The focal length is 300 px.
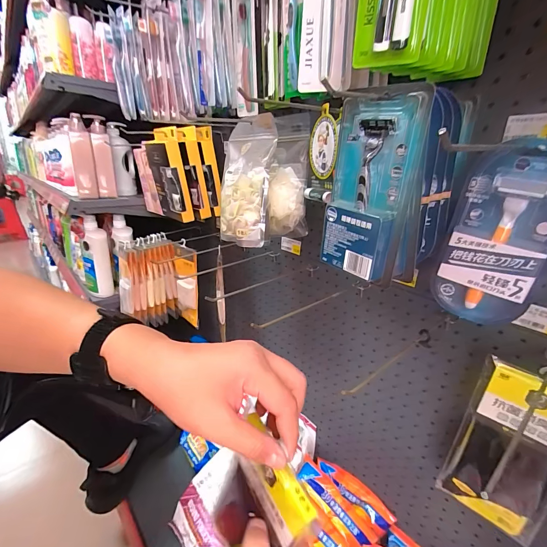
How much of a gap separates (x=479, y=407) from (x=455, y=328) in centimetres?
11.2

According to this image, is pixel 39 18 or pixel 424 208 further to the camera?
pixel 39 18

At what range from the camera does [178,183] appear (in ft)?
2.31

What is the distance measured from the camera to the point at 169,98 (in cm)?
72.4

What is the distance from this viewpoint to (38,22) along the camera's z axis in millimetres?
749

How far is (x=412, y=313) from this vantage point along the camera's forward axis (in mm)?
497

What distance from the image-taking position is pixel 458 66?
0.33 m

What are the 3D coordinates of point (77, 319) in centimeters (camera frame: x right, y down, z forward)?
(-18.0, 4.2, 28.1)

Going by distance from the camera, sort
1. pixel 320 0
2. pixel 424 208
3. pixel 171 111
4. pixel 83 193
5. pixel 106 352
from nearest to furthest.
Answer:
1. pixel 106 352
2. pixel 424 208
3. pixel 320 0
4. pixel 171 111
5. pixel 83 193

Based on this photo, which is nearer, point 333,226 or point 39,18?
point 333,226

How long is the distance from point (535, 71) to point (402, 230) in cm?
23.4

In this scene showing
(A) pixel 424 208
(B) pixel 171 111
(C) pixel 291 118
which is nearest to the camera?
(A) pixel 424 208

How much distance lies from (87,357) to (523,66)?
0.54 meters

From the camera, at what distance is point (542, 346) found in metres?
0.37

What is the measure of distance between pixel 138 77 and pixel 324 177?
582 millimetres

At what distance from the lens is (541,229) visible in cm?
29.6

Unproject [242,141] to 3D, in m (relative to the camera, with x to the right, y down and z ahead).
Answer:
(-0.056, -0.238, 0.550)

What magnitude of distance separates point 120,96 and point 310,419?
939 mm

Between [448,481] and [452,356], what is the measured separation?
0.590ft

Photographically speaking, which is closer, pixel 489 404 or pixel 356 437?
pixel 489 404

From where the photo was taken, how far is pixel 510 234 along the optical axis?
309 mm

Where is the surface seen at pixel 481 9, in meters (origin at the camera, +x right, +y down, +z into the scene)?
(0.219, -0.278, 0.321)

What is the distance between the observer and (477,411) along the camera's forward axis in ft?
1.28
